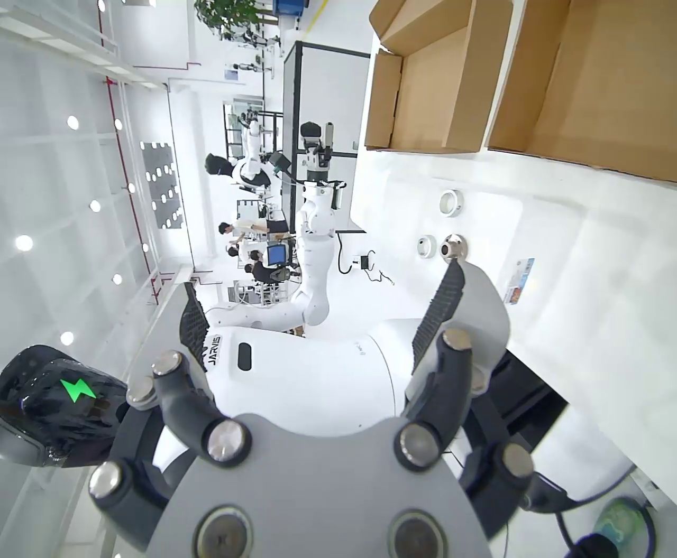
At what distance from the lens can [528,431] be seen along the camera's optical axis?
650mm

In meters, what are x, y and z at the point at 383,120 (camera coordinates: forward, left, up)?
(0.623, -0.149, 0.376)

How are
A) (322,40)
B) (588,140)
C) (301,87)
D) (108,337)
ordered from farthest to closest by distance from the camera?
(108,337)
(322,40)
(301,87)
(588,140)

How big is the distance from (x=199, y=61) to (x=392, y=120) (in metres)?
5.87

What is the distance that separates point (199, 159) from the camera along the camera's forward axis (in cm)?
535.7

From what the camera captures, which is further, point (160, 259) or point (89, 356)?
point (160, 259)

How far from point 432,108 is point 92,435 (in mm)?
844

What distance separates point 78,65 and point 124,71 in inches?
25.09

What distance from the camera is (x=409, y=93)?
560 mm

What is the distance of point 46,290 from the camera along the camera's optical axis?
327.3 centimetres

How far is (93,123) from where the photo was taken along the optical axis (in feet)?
13.43

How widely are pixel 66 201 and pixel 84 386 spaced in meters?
4.83

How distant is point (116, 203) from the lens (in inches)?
189.33

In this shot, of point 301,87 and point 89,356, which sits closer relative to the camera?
point 301,87

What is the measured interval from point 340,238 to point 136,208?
4952 mm

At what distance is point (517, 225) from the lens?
0.34m

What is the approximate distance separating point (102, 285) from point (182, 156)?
2.94 metres

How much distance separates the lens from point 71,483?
2.82m

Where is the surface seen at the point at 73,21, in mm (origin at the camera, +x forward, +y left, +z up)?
(3114, 3513, 3527)

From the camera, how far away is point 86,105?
390.4 cm

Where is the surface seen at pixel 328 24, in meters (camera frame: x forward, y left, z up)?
(2.650, -0.057, 2.715)

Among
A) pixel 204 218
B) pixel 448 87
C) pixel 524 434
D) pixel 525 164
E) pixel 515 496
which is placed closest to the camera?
pixel 515 496

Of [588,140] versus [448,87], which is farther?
[448,87]
